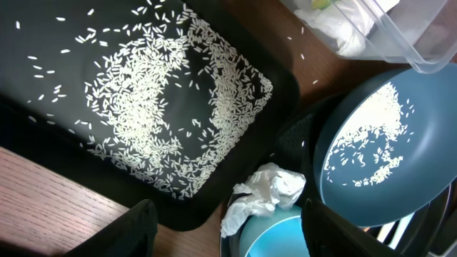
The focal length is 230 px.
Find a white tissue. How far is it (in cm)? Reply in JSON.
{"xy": [275, 185], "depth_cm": 24.7}
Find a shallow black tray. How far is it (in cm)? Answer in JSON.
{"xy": [41, 142], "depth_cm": 19.8}
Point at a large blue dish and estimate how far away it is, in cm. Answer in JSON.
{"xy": [372, 205], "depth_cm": 30.5}
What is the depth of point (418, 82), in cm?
25.9
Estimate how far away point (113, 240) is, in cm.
6.3
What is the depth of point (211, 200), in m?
0.24
